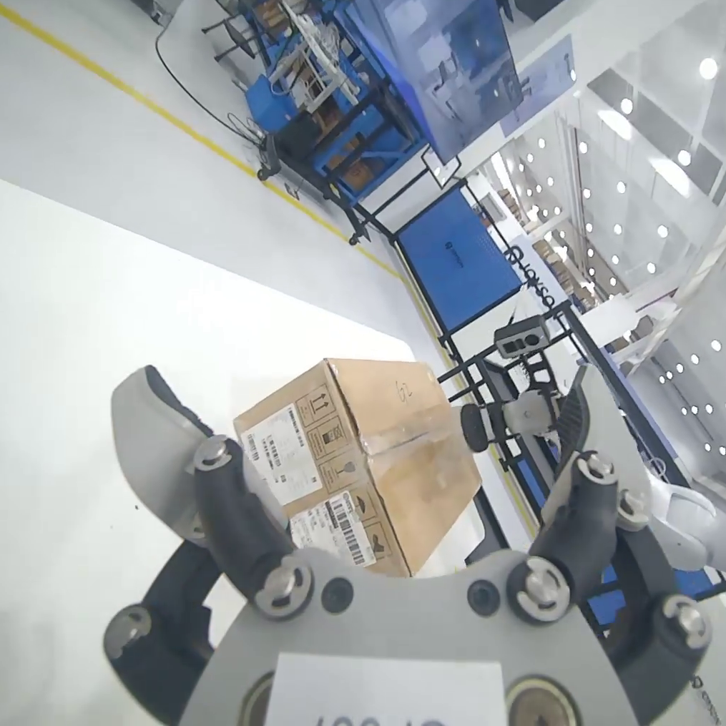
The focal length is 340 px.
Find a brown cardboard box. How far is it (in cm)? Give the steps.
Position in the image: (360, 449)
Edge pixels: (314, 367), (423, 564)
Apparent size = sqrt((423 - 314)^2 + (564 - 367)^2) = 225 px
True size ≈ 23.0 cm
Distance from the camera = focal length * true size / apparent size = 340 * 23.0 / 225 = 34.8 cm
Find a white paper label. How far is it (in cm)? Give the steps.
Position in the image: (275, 443)
Edge pixels: (265, 419), (302, 497)
Apparent size = sqrt((302 - 265)^2 + (497 - 419)^2) = 86 px
True size ≈ 9.5 cm
Distance from the camera = focal length * true size / apparent size = 340 * 9.5 / 86 = 37.6 cm
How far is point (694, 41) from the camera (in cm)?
322.4
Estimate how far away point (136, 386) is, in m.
0.085
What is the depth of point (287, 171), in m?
2.761
